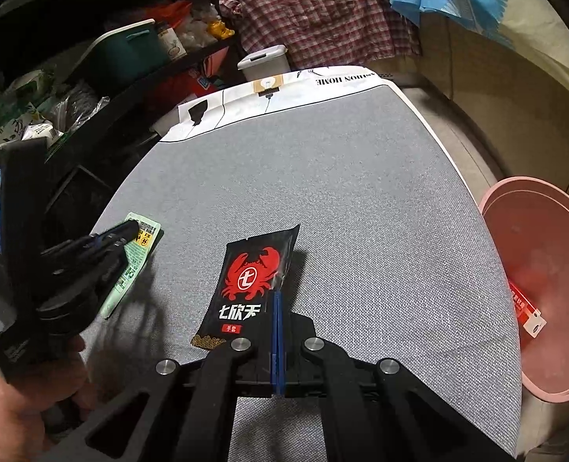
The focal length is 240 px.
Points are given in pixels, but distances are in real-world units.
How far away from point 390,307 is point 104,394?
0.798ft

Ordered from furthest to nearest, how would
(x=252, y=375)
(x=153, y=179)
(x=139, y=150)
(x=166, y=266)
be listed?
(x=139, y=150) → (x=153, y=179) → (x=166, y=266) → (x=252, y=375)

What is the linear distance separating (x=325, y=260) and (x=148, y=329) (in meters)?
0.154

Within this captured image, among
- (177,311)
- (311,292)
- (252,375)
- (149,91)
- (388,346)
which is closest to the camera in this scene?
(252,375)

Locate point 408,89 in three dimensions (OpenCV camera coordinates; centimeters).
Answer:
(62.2, -70.7, 93.3)

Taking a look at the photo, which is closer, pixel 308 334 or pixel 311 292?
pixel 308 334

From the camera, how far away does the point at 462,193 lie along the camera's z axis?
0.473 ft

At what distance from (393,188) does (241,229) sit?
13.1cm

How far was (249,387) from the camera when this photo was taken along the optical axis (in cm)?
6.4

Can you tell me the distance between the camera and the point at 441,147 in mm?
185

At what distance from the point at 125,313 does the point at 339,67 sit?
503 mm

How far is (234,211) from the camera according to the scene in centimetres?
22.2

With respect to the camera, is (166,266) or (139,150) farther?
(139,150)

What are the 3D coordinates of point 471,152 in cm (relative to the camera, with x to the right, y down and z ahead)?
(61.3, -26.2, 58.0)

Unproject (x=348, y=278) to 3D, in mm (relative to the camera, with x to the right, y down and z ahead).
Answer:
(40, 29, 146)

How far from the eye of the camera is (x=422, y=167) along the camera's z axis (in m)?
0.175

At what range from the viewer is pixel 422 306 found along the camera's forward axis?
4.55 inches

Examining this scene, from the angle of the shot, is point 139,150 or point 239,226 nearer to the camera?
point 239,226

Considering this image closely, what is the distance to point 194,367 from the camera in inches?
2.65

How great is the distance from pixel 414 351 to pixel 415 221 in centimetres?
8.7

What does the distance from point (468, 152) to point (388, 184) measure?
69.4cm

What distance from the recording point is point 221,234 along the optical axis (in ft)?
0.683

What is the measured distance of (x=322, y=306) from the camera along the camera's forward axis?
0.140 meters
